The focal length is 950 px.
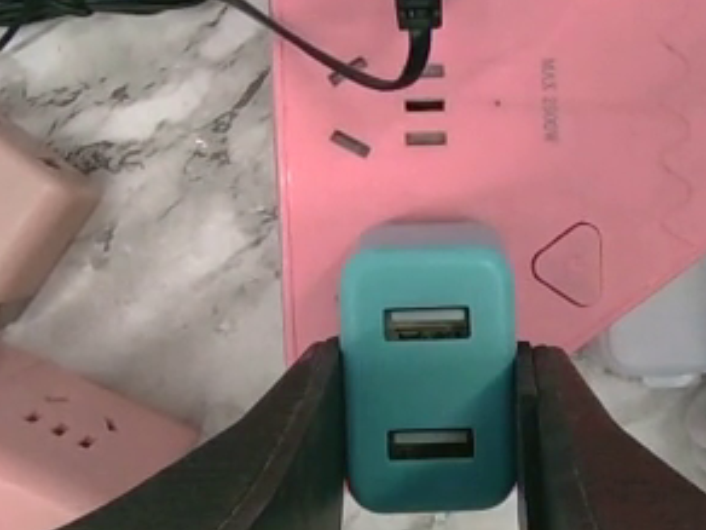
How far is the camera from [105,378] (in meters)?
0.254

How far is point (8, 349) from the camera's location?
0.246m

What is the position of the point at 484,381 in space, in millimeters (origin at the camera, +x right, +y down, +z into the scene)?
(19, 17, 136)

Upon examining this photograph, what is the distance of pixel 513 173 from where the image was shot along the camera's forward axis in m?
0.179

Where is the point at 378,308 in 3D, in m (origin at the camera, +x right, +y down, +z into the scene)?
(0.004, 0.006, 0.137)

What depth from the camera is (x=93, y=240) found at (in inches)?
9.87

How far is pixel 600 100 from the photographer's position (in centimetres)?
17.6

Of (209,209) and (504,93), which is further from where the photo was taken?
(209,209)

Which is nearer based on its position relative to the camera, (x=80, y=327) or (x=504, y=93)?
(x=504, y=93)

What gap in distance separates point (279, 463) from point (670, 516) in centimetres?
4.2

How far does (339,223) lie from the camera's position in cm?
18.3

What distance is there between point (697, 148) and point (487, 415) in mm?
75

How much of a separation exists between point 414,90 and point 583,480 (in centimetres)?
10.4

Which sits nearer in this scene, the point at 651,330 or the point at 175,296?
the point at 651,330

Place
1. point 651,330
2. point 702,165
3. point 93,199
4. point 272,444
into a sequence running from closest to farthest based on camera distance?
point 272,444, point 702,165, point 651,330, point 93,199

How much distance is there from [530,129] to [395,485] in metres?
0.075

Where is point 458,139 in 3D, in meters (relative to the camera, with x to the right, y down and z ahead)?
(0.020, -0.024, 0.179)

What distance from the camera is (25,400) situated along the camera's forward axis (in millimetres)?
224

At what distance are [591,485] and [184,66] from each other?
0.596ft

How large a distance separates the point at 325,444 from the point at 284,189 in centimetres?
6.8

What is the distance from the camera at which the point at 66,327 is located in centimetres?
25.4

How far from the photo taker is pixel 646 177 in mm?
177

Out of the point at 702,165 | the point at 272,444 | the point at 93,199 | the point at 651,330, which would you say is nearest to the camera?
the point at 272,444
